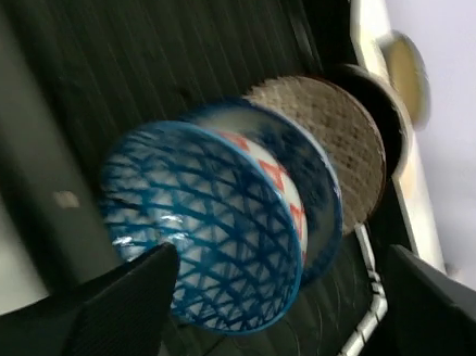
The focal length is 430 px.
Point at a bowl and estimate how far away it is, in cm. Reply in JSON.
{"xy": [179, 185], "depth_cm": 21.6}
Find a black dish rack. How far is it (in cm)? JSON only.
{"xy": [138, 30], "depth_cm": 27.3}
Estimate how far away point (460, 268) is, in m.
0.821
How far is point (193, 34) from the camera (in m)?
0.310
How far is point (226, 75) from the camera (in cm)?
33.0
